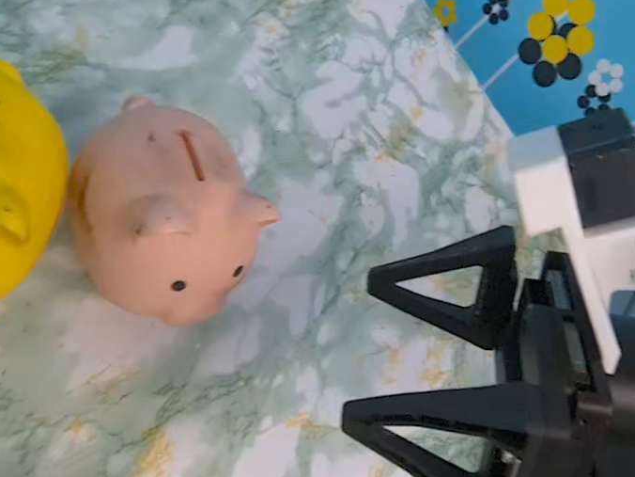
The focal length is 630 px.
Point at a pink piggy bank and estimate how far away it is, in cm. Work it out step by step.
Pixel: (171, 222)
Edges: (75, 162), (250, 265)
Apparent size = sqrt((250 - 75)^2 + (265 - 162)^2) = 203 px
Real size: about 10.7 cm
Depth = focal length * real size / apparent size = 630 * 10.7 / 203 = 33.2 cm
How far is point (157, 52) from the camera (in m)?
0.474
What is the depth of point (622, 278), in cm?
24.7
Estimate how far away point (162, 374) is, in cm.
39.6
